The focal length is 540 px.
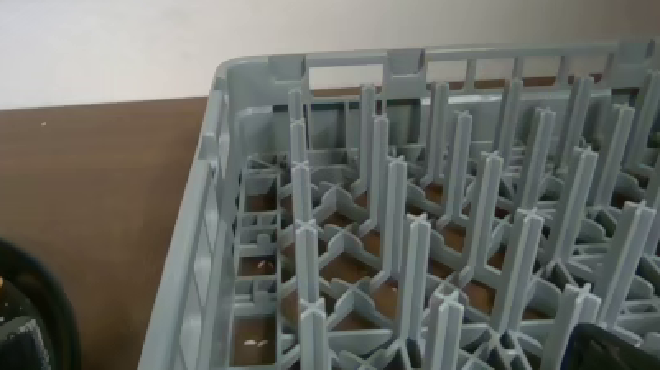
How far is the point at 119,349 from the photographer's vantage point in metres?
0.301

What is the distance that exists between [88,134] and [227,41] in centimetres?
17.0

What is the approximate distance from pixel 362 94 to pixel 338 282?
0.481ft

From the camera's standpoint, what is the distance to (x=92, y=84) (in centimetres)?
56.6

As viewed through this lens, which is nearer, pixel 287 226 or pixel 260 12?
pixel 287 226

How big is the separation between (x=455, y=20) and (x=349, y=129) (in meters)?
0.219

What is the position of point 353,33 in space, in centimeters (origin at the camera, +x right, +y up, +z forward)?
(2.4, 15.8, 55.3)

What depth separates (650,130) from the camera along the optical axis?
17.15 inches

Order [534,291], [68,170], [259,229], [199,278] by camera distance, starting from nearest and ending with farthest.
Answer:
1. [199,278]
2. [534,291]
3. [259,229]
4. [68,170]

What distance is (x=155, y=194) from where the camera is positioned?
427mm

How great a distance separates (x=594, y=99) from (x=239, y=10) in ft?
1.094

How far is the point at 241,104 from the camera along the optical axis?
1.333ft

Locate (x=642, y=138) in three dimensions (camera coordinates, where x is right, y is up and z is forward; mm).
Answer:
(231, 35, 407)

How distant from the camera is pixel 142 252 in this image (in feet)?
1.207

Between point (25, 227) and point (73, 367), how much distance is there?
0.174m

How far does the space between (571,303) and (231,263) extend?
7.29 inches

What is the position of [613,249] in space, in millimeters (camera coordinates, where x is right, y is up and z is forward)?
(140, -31, 275)

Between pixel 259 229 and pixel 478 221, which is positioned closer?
pixel 478 221

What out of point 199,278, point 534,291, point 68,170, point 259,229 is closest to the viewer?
point 199,278

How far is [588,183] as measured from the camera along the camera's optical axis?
12.19 inches

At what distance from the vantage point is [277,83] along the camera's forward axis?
403 millimetres

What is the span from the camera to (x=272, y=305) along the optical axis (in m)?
0.314
